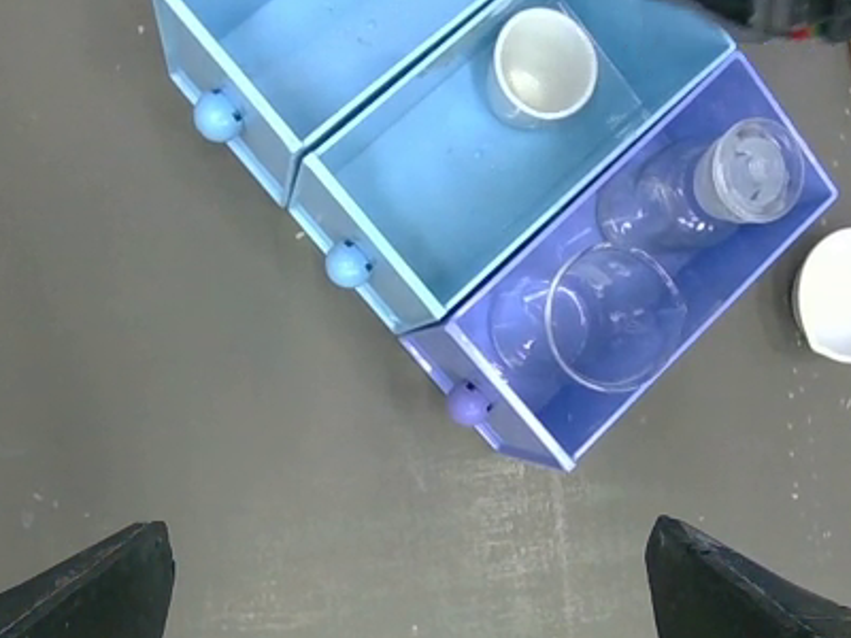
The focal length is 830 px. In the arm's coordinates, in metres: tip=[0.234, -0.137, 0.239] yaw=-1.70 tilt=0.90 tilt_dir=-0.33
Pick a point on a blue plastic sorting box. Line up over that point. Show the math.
Blue plastic sorting box: pixel (528, 415)
Going straight down, the gripper lands at: (288, 484)
Gap right in the image ≈ 0.083 m
Gap up in the image ≈ 0.028 m
Image right, in the arm's axes = (cos(yaw), sin(yaw)) = (cos(-1.70), sin(-1.70)) = (-0.129, -0.992)
Image up, in the arm's axes = (-sin(yaw), cos(yaw)) = (0.992, -0.129)
Move = gap right × image right + gap up × image up = 0.083 × (-0.129, -0.992) + 0.028 × (0.992, -0.129) = (0.017, -0.086) m
Target = tip + move = (0.234, -0.137) + (0.017, -0.086) = (0.251, -0.223) m
Distance to move = √(0.017² + (-0.086)²) = 0.088 m
Already lined up (within 0.02 m)? 0.088 ≥ 0.02, so no
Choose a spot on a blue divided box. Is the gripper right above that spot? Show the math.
Blue divided box: pixel (424, 192)
Going straight down, the gripper lands at: (288, 484)
Gap right in the image ≈ 0.060 m
Gap up in the image ≈ 0.130 m
Image right, in the arm's axes = (cos(yaw), sin(yaw)) = (cos(-1.70), sin(-1.70)) = (-0.129, -0.992)
Image up, in the arm's axes = (-sin(yaw), cos(yaw)) = (0.992, -0.129)
Move = gap right × image right + gap up × image up = 0.060 × (-0.129, -0.992) + 0.130 × (0.992, -0.129) = (0.121, -0.076) m
Target = tip + move = (0.234, -0.137) + (0.121, -0.076) = (0.355, -0.213) m
Distance to move = √(0.121² + (-0.076)²) = 0.143 m
Lined up (within 0.02 m)? 0.143 ≥ 0.02, so no
